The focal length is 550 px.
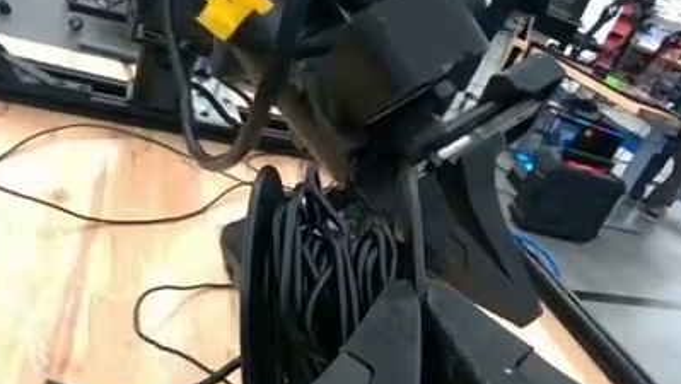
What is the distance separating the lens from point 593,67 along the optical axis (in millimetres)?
3558

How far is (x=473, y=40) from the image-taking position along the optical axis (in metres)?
0.203

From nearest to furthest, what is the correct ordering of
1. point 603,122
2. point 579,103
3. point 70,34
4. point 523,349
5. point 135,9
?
point 523,349
point 135,9
point 70,34
point 603,122
point 579,103

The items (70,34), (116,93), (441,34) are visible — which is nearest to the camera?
(441,34)

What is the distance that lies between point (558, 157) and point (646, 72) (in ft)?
3.536

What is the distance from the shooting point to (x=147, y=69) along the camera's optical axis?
1.840 feet

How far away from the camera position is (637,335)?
7.320 feet

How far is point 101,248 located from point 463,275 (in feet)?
0.894

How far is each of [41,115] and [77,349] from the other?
0.990 ft

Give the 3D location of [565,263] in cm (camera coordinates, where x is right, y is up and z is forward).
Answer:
(110.8, -35.2, 264.5)

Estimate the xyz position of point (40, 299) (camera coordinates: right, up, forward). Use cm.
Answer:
(-17.7, -6.4, 32.9)

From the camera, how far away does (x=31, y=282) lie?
0.339 metres

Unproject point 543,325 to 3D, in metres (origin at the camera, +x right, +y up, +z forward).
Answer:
(0.187, -0.122, 0.493)

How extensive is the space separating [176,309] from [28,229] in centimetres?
11.9

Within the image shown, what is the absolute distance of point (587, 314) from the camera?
501 mm

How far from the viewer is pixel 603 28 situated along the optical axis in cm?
366.0

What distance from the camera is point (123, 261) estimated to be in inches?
15.15

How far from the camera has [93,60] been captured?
645 millimetres

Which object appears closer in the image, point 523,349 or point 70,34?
point 523,349

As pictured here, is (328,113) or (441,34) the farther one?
(328,113)

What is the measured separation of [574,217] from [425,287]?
3.035 meters

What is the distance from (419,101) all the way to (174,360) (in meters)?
0.208

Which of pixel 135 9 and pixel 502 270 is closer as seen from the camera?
pixel 502 270
